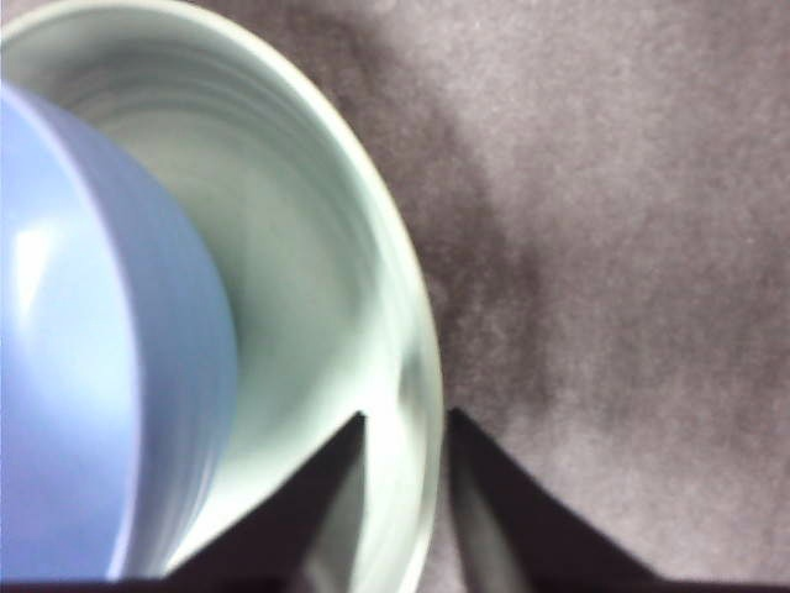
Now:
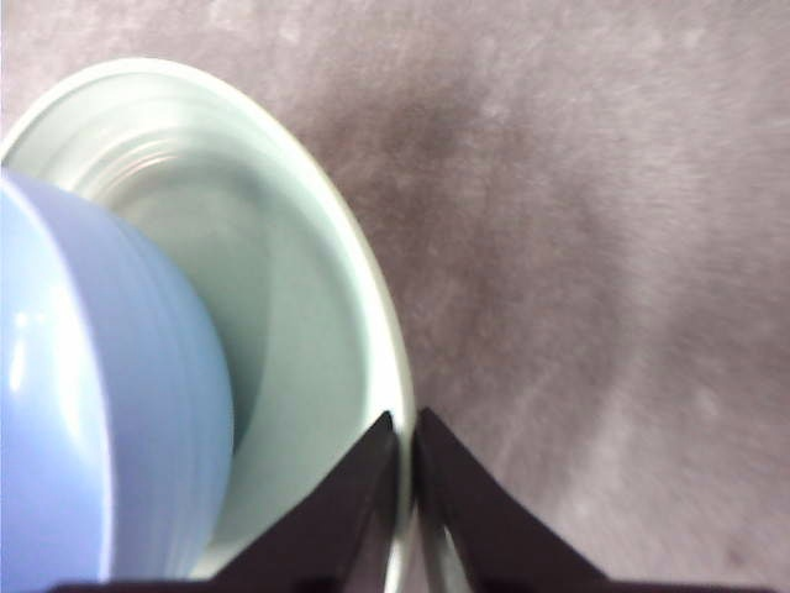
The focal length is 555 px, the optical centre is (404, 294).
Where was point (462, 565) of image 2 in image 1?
on the gripper
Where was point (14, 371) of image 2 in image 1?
out of view
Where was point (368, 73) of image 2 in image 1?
out of view
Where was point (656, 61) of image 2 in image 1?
out of view
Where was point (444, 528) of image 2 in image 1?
on the gripper
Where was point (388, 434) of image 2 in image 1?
on the gripper
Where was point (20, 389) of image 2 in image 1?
out of view
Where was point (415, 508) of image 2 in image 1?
on the gripper
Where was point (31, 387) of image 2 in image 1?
out of view
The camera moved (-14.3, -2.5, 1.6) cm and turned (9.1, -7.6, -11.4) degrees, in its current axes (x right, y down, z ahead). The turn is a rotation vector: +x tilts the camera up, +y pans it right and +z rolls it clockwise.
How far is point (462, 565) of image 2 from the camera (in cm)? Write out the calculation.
Same point in image 1: it moves with the camera, so can't triangulate
Depth by eye ≈ 7.4 cm
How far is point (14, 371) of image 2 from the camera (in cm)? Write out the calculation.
Same point in image 1: out of view, so can't triangulate
Depth by eye ≈ 17.5 cm
